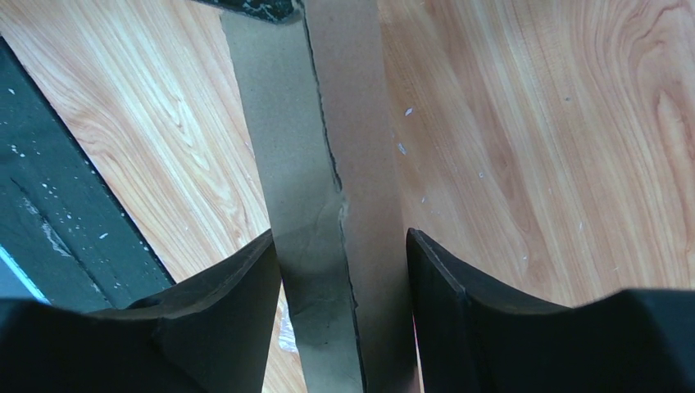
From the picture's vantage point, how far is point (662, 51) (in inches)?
7.52

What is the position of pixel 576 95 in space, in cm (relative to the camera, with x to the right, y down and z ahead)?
(13.6, -5.8, 20.4)

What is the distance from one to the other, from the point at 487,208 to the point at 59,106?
0.308m

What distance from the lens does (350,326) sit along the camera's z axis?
0.103 metres

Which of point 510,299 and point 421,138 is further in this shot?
point 421,138

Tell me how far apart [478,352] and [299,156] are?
0.058 meters

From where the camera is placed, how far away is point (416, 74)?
0.212m

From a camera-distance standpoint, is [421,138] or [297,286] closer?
[297,286]

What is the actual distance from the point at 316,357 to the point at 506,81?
0.184 meters

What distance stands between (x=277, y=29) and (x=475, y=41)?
160 millimetres

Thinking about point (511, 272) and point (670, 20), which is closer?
point (670, 20)

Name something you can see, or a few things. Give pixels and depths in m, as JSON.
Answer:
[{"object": "cardboard wall", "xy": [328, 155], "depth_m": 0.086}]

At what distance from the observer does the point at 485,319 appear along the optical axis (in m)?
0.062

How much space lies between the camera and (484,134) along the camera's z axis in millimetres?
218

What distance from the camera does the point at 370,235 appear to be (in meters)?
0.102

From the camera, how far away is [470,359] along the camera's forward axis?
70 mm

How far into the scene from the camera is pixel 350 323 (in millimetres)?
102

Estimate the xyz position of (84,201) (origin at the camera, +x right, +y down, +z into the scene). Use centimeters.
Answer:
(-20.2, 0.6, 27.1)
